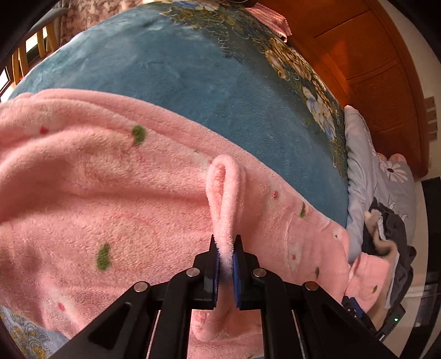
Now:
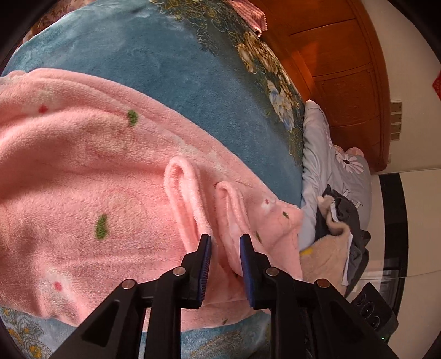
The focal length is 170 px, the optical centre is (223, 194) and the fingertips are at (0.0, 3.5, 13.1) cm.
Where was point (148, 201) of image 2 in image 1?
[162, 230]
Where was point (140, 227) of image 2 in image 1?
[149, 261]
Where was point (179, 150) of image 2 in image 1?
[200, 171]
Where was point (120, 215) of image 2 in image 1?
[126, 246]
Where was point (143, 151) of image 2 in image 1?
[153, 173]
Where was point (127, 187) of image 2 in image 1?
[138, 214]
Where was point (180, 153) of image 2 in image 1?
[201, 175]
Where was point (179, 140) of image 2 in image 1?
[200, 160]
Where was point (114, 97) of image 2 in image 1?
[121, 112]
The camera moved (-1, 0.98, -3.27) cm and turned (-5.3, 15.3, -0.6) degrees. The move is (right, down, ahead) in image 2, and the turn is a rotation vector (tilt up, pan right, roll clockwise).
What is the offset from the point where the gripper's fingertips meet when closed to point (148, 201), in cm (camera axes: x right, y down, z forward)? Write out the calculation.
Same point in image 1: (162, 230)
Lens distortion: small
Without the rotation = (162, 230) rotated by (5.3, -15.3, 0.6) degrees = (105, 217)
Parallax in x = 105 - 148 = -43 px
Pixels from centre = 105 - 223 = -118 px
Depth = (focal length * move right - pixels from centre * move ahead) / parallax = (170 * (-1) - (-118) * (-3.27)) / (-43) = (-170 - 385.86) / (-43) = -555.86 / (-43) = 12.9 cm
Right of the camera: about -6.2 cm
Down from the camera: about 0.6 cm
Offset = (right, down, depth) - fingertips = (-6.2, 0.6, 12.9) - (0.0, 3.5, 13.1) = (-6.2, -2.9, -0.2) cm
Is that point where the fingertips would close? no
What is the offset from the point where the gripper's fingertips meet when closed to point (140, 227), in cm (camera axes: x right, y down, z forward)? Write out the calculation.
Same point in image 1: (149, 261)
Lens distortion: significant, but it mostly cancels in the depth
Without the rotation = (149, 261) rotated by (5.3, -15.3, 0.6) degrees = (89, 252)
Parallax in x = 89 - 140 = -51 px
Pixels from centre = 89 - 223 = -134 px
Depth = (focal length * move right - pixels from centre * move ahead) / parallax = (170 * (-1) - (-134) * (-3.27)) / (-51) = (-170 - 438.18) / (-51) = -608.18 / (-51) = 11.9 cm
Right of the camera: about -6.5 cm
Down from the camera: about 2.6 cm
Offset = (right, down, depth) - fingertips = (-6.5, 2.6, 11.9) - (0.0, 3.5, 13.1) = (-6.5, -0.9, -1.2) cm
Is that point where the fingertips would close? no
